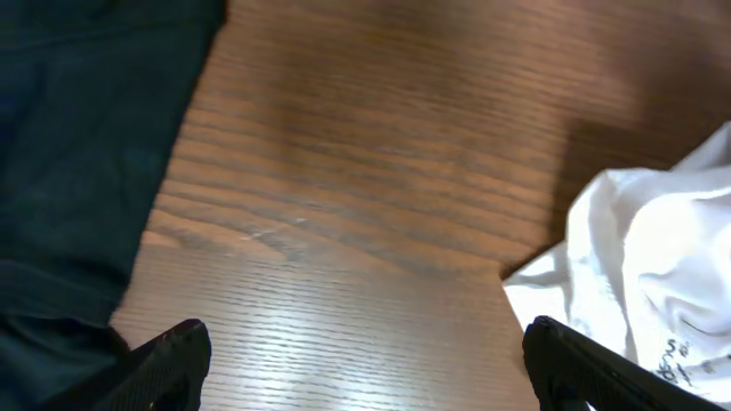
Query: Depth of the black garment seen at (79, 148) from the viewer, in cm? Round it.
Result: 20 centimetres.
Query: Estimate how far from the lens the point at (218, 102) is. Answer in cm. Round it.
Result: 21 centimetres.
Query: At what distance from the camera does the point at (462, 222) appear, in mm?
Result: 225 millimetres.
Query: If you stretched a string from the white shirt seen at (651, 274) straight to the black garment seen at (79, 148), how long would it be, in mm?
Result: 305 millimetres.
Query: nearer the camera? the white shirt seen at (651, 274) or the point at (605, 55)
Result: The white shirt seen at (651, 274).
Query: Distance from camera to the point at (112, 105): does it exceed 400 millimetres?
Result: Nope.
